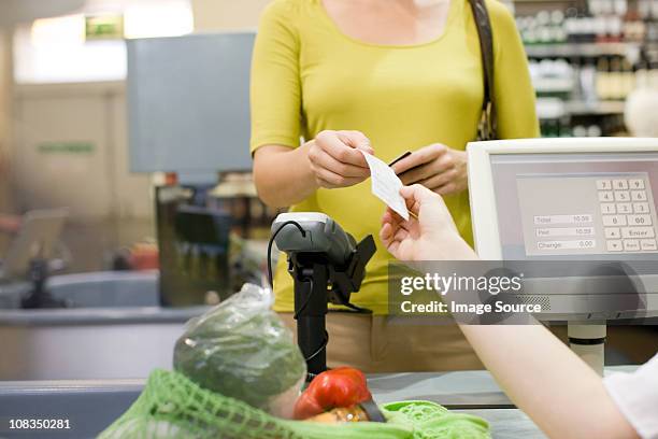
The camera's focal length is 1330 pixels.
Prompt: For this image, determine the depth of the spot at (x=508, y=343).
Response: Roughly 1.58 m

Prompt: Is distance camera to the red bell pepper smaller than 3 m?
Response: Yep

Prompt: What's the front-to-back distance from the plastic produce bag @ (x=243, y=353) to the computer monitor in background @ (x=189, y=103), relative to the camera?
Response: Roughly 2.48 m

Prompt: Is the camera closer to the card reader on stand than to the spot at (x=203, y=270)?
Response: Yep

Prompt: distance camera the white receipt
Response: Roughly 1.74 m

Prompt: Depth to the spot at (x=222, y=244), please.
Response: Roughly 4.58 m

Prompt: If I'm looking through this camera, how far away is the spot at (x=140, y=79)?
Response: Roughly 3.92 m

